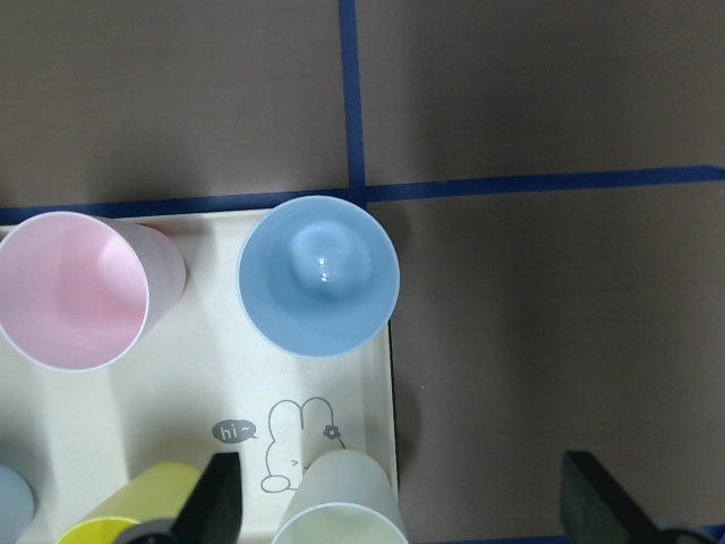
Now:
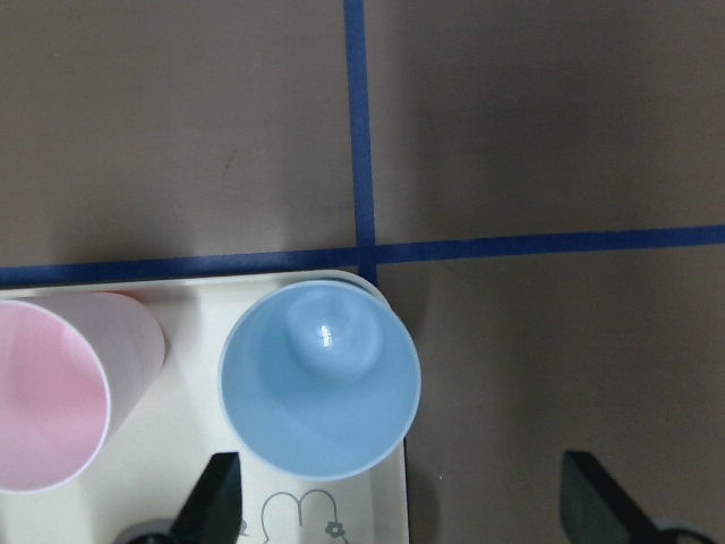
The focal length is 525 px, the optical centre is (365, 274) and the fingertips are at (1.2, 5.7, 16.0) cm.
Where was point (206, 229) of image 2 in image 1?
[220, 172]
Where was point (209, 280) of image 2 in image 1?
[223, 214]
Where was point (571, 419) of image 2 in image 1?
[539, 337]
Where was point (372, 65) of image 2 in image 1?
[362, 30]
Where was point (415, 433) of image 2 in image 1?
[399, 347]
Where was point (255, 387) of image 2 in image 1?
[265, 294]
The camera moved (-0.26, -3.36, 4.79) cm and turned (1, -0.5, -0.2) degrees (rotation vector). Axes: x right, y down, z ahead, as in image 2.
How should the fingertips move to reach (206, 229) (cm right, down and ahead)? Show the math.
In image 1: (220, 172)
Lens distortion: small
Without the rotation = (220, 172) rotated by (-1, 0.5, 0.2) degrees = (226, 181)
Parallax in y = 181 − 229 = -48 px
Pixels from centre = 181 − 274 = -93 px
Depth = (focal length × move down − pixels from centre × move ahead) / parallax = (525 × (-3.36) − (-93) × 4.79) / (-48) = (-1764 − (-445.47)) / (-48) = -1318.53 / (-48) = 27.5 cm
Right of the camera = (x − centre x) × depth / focal length = (206 − 365) × 27.5 / 525 = -8.3 cm
Down from the camera = (y − centre y) × depth / focal length = (229 − 274) × 27.5 / 525 = -2.4 cm
From the fingertips = (right, down, depth) − fingertips = (-8.3, -2.4, 27.5) − (1.2, 5.7, 16.0) = (-9.5, -8.1, 11.5) cm
Between the fingers? no
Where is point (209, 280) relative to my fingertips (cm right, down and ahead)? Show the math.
In image 1: (223, 214)
Lens distortion: small
Without the rotation = (223, 214) rotated by (-1, 0.5, 0.2) degrees = (228, 223)
Parallax in y = 223 − 280 = -57 px
Pixels from centre = 223 − 274 = -51 px
Depth = (focal length × move down − pixels from centre × move ahead) / parallax = (525 × (-3.36) − (-51) × 4.79) / (-57) = (-1764 − (-244.29)) / (-57) = -1519.71 / (-57) = 26.7 cm
Right of the camera = (x − centre x) × depth / focal length = (209 − 365) × 26.7 / 525 = -7.9 cm
Down from the camera = (y − centre y) × depth / focal length = (280 − 274) × 26.7 / 525 = 0.3 cm
From the fingertips = (right, down, depth) − fingertips = (-7.9, 0.3, 26.7) − (1.2, 5.7, 16.0) = (-9.1, -5.4, 10.7) cm
Between the fingers? no
